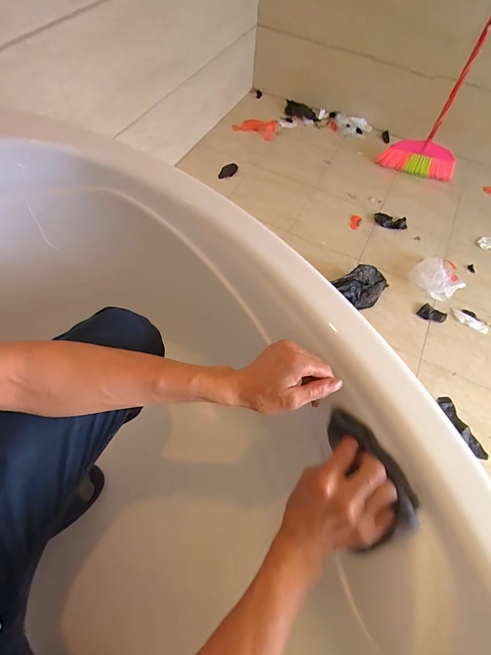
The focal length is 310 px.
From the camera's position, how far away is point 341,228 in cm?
123.7

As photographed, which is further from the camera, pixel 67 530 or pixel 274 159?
pixel 274 159

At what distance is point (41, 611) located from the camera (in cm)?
53.8

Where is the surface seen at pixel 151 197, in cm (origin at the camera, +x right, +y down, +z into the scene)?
(-15.8, -21.8, 51.8)

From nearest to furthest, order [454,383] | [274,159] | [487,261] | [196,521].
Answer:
[196,521]
[454,383]
[487,261]
[274,159]

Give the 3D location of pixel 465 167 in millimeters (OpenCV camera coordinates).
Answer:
(1028, -748, 1445)

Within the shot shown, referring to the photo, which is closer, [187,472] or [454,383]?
[187,472]

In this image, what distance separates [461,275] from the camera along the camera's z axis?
113.5cm

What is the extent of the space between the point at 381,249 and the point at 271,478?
3.088 ft

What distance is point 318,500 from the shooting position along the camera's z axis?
327 millimetres

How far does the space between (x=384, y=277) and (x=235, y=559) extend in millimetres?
949

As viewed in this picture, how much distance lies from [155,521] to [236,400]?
44.3 centimetres

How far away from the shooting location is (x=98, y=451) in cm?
41.9

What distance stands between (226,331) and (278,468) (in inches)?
12.40

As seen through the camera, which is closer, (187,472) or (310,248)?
(187,472)

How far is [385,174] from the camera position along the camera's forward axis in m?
1.405

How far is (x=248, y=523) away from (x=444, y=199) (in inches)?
59.15

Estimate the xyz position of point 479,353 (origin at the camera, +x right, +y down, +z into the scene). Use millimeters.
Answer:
(760, 83, 1005)

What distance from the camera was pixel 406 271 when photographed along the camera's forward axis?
1.150 meters

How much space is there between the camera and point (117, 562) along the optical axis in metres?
0.592

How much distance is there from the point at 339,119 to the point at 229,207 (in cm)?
139.6

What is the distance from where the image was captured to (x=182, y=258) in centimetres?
58.9

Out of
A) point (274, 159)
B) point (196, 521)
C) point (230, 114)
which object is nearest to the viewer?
point (196, 521)
